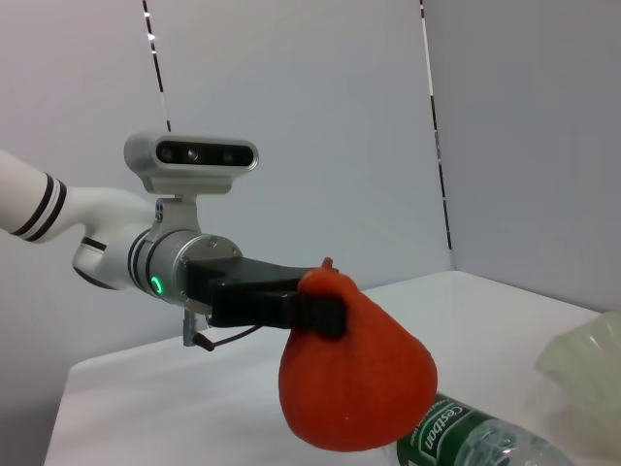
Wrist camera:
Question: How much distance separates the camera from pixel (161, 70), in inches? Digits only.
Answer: 31.9

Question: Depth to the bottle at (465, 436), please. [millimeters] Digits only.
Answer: 355

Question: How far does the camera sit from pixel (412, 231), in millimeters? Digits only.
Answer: 935

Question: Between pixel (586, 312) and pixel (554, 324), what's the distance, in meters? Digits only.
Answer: 0.050

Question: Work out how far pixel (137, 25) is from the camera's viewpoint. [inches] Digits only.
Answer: 31.3

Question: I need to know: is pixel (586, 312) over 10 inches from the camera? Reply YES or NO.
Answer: YES

